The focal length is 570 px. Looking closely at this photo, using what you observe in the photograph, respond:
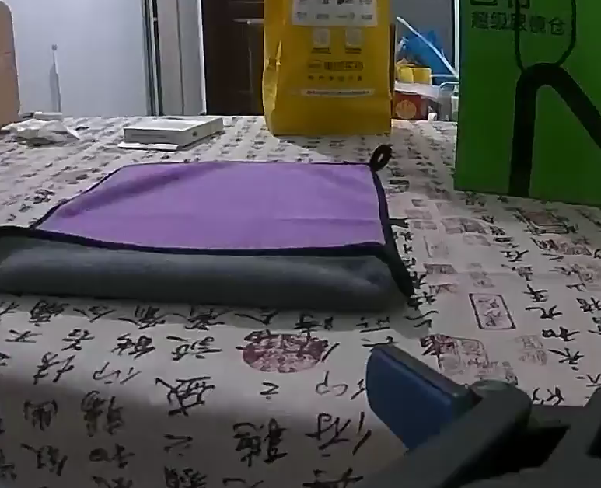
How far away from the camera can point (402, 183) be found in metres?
0.591

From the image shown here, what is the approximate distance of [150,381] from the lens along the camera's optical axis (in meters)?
0.261

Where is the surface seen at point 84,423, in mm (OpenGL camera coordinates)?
(-99, -87, -252)

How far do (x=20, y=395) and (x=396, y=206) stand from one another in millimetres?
362

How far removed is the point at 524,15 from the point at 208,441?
0.470 meters

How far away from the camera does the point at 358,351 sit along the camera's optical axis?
29.4 cm

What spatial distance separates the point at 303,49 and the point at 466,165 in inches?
12.26

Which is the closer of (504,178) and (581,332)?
(581,332)

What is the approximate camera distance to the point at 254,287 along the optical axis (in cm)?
33.5

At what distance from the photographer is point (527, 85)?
0.518 meters

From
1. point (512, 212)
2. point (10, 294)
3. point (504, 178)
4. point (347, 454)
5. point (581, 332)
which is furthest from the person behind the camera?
point (504, 178)

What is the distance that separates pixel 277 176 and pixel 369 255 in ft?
0.872

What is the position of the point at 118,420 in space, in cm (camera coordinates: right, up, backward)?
(-8.1, -8.3, -25.0)

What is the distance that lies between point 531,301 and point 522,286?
0.067 feet

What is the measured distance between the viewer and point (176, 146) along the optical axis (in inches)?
28.81

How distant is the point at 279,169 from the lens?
61.1cm

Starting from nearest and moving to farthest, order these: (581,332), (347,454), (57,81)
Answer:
1. (347,454)
2. (581,332)
3. (57,81)

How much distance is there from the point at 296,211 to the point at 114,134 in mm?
479

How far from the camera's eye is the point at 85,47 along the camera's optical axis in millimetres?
2884

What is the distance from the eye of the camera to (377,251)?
34.2cm

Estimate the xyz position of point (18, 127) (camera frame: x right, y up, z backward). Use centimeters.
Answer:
(-43.8, 18.3, -81.7)

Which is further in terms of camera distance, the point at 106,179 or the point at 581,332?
the point at 106,179

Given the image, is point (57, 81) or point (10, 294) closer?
point (10, 294)
